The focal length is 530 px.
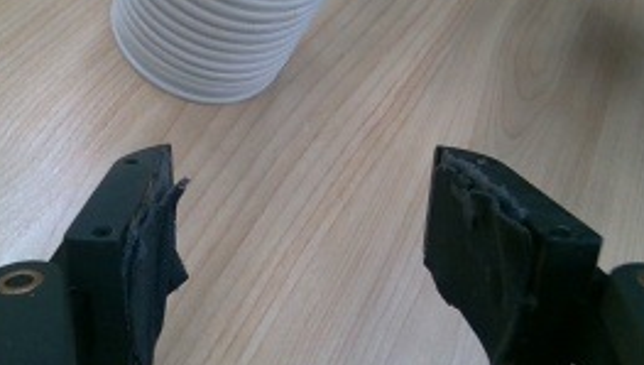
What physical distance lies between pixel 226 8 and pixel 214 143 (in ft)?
0.175

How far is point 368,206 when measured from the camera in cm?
21.2

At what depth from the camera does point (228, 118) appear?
0.656 feet

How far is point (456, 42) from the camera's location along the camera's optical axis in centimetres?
27.9

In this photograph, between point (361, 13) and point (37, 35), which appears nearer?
point (37, 35)

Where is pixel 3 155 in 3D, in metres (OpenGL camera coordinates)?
(-0.101, 0.009, -0.156)

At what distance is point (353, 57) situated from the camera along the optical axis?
0.243m

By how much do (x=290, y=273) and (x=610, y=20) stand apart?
285 mm

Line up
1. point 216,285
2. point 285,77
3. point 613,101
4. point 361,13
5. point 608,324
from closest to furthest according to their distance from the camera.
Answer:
point 608,324
point 216,285
point 285,77
point 361,13
point 613,101

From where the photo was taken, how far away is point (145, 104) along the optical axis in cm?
18.7

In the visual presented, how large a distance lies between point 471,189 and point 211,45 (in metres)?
0.110

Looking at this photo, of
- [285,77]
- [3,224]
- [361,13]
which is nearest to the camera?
[3,224]

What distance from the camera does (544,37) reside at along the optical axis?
0.315 meters

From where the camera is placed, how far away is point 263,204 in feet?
0.627

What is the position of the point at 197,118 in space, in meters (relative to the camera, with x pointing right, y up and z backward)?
(-0.047, 0.024, -0.194)

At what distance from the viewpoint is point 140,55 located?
18.4 cm

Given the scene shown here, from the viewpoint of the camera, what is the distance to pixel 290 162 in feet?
0.668

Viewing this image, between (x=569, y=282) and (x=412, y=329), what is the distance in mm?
128

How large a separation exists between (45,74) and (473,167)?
14.9 cm

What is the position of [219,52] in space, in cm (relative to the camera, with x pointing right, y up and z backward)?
(-3.5, 4.3, -17.5)

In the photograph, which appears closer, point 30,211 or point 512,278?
point 512,278

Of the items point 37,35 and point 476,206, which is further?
point 37,35
